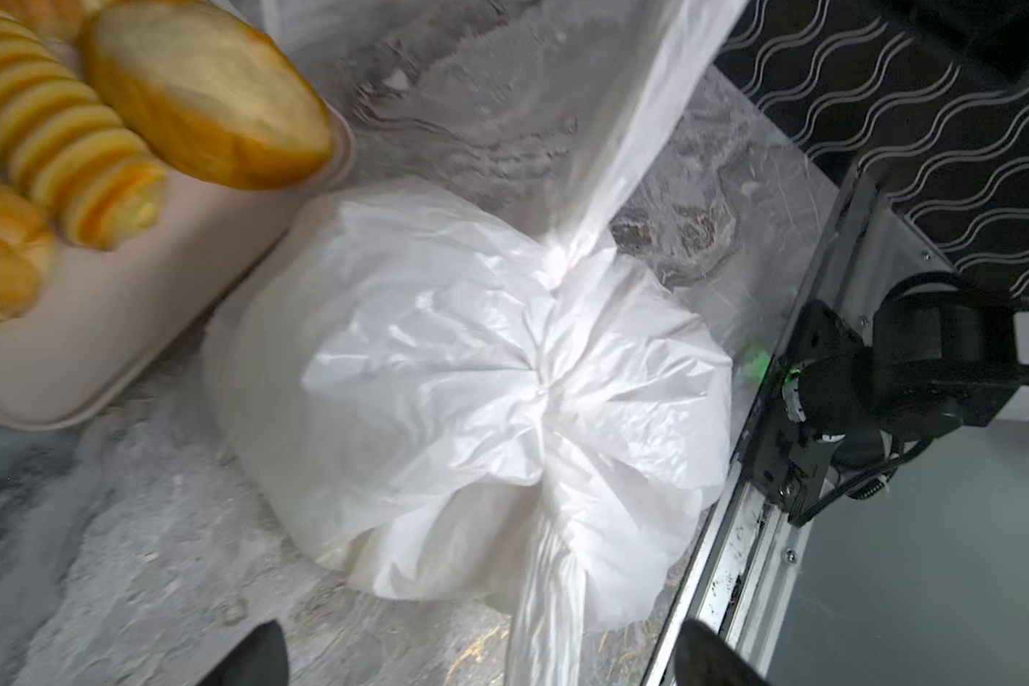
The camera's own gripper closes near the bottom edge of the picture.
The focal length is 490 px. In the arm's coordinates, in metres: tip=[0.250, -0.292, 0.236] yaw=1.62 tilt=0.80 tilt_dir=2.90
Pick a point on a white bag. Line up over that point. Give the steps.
White bag: pixel (470, 389)
Spot straight below the gripper: (387, 580)
Offset right in the image ≈ 0.017 m
Offset up in the image ≈ 0.070 m
Image right, in the arm's axes = (cos(yaw), sin(yaw)) = (cos(1.62), sin(1.62)) = (-0.049, 0.999)
Image up, in the arm's axes = (-sin(yaw), cos(yaw)) = (-0.999, -0.049)
Move = offset right · image right + offset up · image up = 0.017 · (-0.049, 0.999) + 0.070 · (-0.999, -0.049) = (-0.071, 0.014) m
New position = tip + move = (0.250, -0.292) + (-0.071, 0.014) = (0.179, -0.278) m
Distance to move = √((-0.071)² + 0.014²) = 0.072 m
Lined up before the move (within 0.02 m)? 0.072 ≥ 0.02, so no
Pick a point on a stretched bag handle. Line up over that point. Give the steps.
Stretched bag handle: pixel (601, 186)
Spot straight below the gripper: (387, 580)
Offset right in the image ≈ 0.066 m
Offset up in the image ≈ 0.146 m
Image right, in the arm's axes = (cos(yaw), sin(yaw)) = (cos(1.62), sin(1.62)) = (-0.049, 0.999)
Image up, in the arm's axes = (-sin(yaw), cos(yaw)) = (-0.999, -0.049)
Move = offset right · image right + offset up · image up = 0.066 · (-0.049, 0.999) + 0.146 · (-0.999, -0.049) = (-0.149, 0.059) m
New position = tip + move = (0.250, -0.292) + (-0.149, 0.059) = (0.101, -0.233) m
Distance to move = √((-0.149)² + 0.059²) = 0.160 m
Lined up before the move (within 0.02 m)? 0.160 ≥ 0.02, so no
